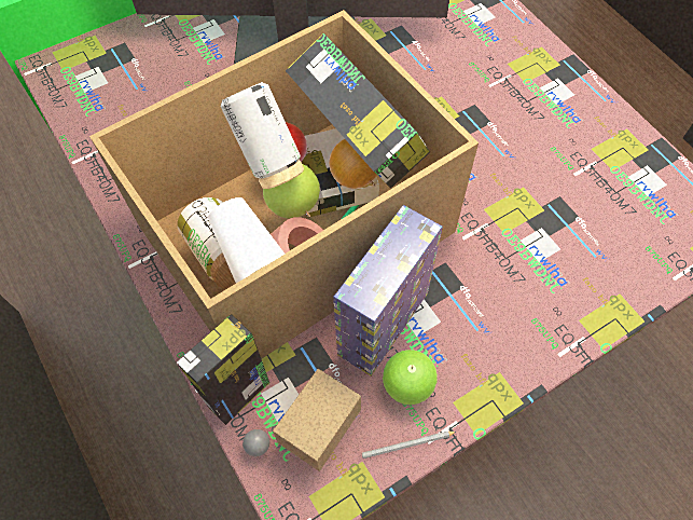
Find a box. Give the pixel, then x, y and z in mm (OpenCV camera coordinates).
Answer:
(358, 111), at (16, -197, 873)

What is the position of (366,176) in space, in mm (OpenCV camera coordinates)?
(30, -122, 955)

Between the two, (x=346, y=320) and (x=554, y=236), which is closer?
(x=346, y=320)

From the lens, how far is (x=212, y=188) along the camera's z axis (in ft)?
3.510

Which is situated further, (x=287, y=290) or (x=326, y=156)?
(x=326, y=156)

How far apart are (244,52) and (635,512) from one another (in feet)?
4.447

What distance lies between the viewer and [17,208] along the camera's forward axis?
1965 mm

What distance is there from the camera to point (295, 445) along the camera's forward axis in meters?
0.810

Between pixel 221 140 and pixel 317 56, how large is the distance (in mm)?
199

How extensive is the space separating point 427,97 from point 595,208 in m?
0.369

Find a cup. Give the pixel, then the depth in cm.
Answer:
(243,238), 81.5 cm

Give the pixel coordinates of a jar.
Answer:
[263,135]

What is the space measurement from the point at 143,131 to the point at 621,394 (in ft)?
4.458

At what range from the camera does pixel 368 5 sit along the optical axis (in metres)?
1.147

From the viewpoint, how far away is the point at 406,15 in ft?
3.815

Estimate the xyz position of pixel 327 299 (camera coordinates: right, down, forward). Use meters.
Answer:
(-0.027, 0.056, 0.920)

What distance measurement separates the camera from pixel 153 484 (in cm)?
157.6

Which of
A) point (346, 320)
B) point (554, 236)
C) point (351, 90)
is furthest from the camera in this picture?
point (554, 236)

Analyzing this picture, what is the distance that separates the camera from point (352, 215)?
791mm

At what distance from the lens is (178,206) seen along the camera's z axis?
3.450ft
